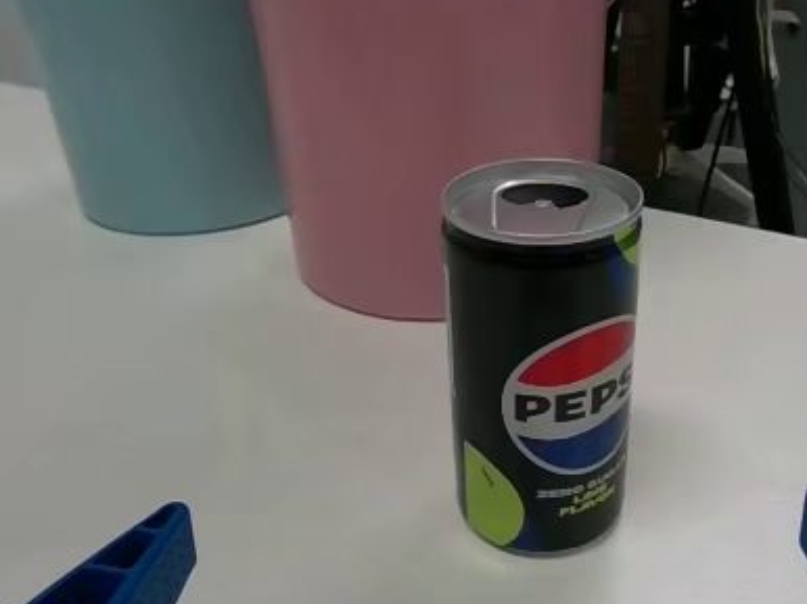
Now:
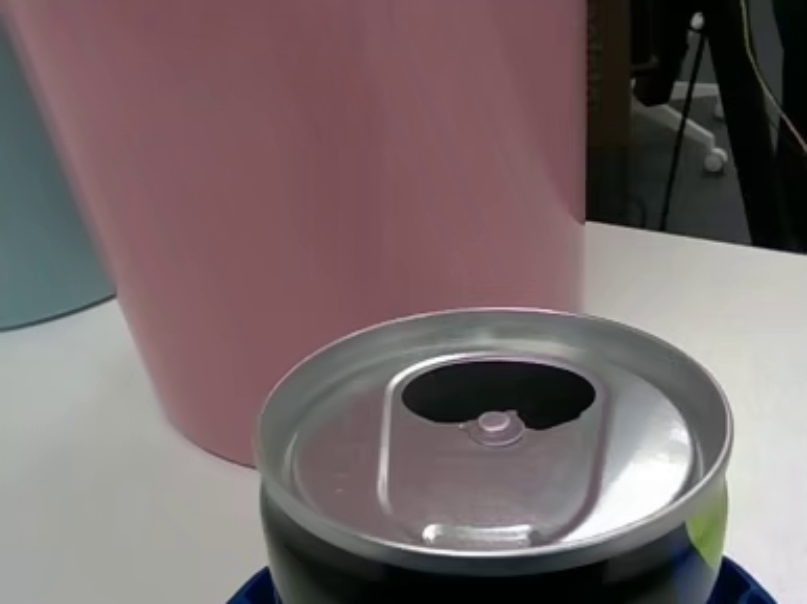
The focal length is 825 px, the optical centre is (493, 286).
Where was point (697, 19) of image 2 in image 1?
[729, 80]
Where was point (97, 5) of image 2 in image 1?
[334, 12]
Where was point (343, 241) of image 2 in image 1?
[450, 160]
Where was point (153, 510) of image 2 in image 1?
[306, 332]
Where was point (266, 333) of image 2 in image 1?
[395, 217]
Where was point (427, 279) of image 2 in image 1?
hidden
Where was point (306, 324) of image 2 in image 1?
[420, 212]
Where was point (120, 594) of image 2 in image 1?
[289, 367]
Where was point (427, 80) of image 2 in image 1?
[508, 69]
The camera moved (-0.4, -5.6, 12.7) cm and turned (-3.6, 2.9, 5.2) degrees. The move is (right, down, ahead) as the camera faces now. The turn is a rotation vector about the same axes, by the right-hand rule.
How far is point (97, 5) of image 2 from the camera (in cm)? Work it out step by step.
In image 1: (334, 12)
Lens distortion: small
With the camera's turn undone = (334, 12) rotated by (3.6, -2.9, -5.2) degrees = (259, -32)
Shift in x = 259 - 97 = 162 px
Pixels from centre = 259 - 493 = -234 px
Depth = (focal length * move right - pixels from centre * move ahead) / shift = (825 * (-0.4) - (-234) * 12.7) / 162 = (-330 - (-2971.8)) / 162 = 2641.8 / 162 = 16.3 cm
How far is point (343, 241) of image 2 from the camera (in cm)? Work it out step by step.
In image 1: (450, 160)
Lens distortion: small
With the camera's turn undone = (450, 160) rotated by (3.6, -2.9, -5.2) degrees = (393, 112)
Shift in y = 112 - 241 = -129 px
Pixels from centre = 112 - 286 = -174 px
Depth = (focal length * move down - pixels from centre * move ahead) / shift = (825 * (-5.6) - (-174) * 12.7) / (-129) = (-4620 - (-2209.8)) / (-129) = -2410.2 / (-129) = 18.7 cm
